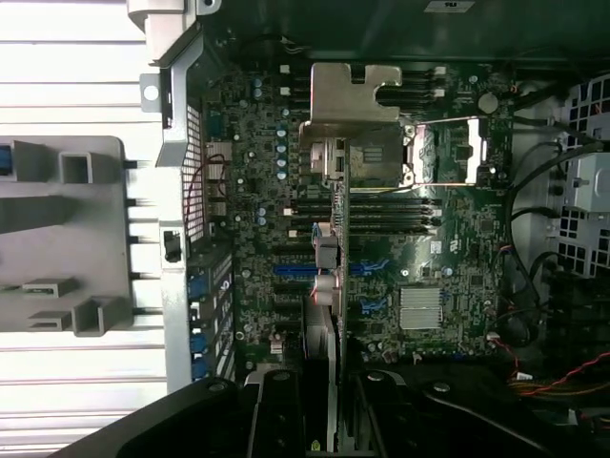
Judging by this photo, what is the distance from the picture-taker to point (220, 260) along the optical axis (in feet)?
1.056

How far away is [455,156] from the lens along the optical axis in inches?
14.82

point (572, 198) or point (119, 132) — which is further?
point (119, 132)

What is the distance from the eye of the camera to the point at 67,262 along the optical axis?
1.295 feet

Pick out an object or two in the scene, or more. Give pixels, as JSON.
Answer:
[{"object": "gpu", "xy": [335, 224]}]

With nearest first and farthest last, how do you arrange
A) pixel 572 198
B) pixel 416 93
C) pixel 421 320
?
pixel 572 198, pixel 416 93, pixel 421 320

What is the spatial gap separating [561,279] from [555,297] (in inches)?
0.78

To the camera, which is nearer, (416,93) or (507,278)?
(416,93)

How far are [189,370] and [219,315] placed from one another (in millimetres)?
80

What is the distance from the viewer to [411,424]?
8.0 centimetres

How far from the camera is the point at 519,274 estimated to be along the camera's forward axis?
0.401 metres

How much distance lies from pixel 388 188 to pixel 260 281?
0.161 meters

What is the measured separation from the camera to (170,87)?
0.237 meters

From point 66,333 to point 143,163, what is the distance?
0.679 feet

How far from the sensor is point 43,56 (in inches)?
14.69

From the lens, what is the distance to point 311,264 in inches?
15.19

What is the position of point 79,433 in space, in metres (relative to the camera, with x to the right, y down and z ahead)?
(-0.255, 0.227, 0.421)

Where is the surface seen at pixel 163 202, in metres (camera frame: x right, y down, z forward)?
(-0.086, -0.019, 0.229)
